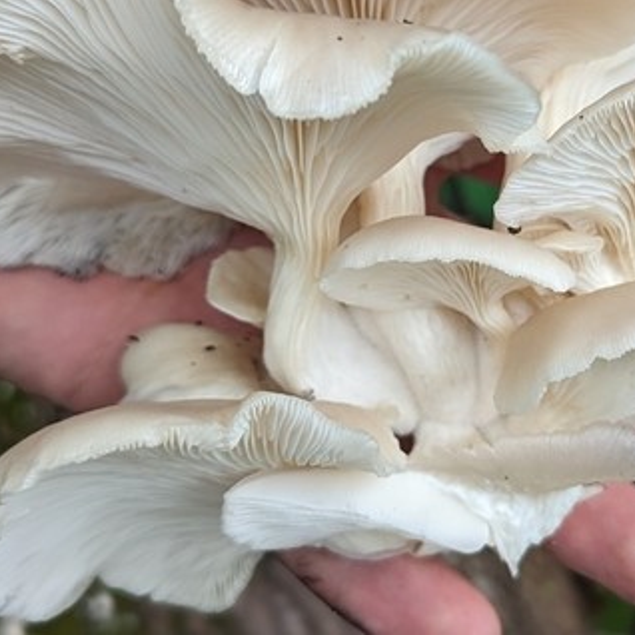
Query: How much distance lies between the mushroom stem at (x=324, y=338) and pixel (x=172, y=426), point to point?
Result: 1.4 inches
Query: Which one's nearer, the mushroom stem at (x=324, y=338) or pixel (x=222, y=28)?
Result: pixel (x=222, y=28)
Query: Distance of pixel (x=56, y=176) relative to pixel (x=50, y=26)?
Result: 2.1 inches
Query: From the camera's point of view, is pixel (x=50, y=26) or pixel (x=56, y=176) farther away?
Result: pixel (x=56, y=176)
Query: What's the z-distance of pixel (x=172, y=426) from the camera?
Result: 9.2 inches
